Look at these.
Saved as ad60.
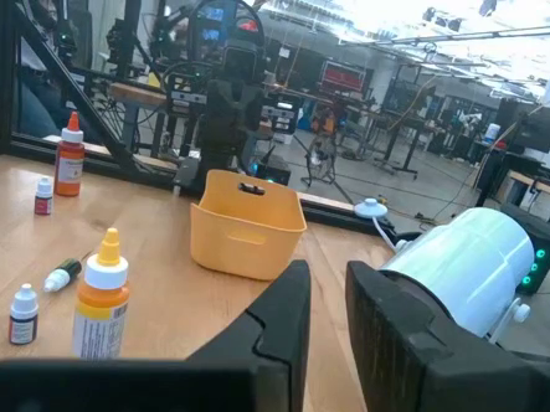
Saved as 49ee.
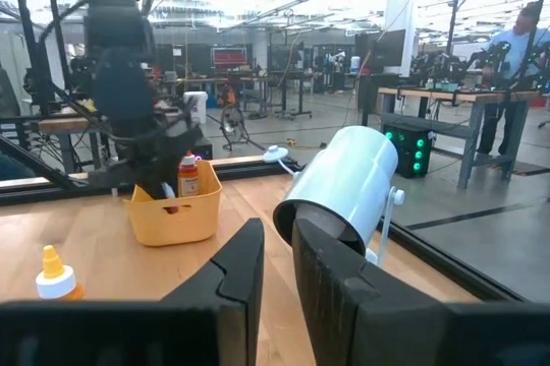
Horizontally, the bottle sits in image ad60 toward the left.
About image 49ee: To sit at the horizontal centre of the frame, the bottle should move right.
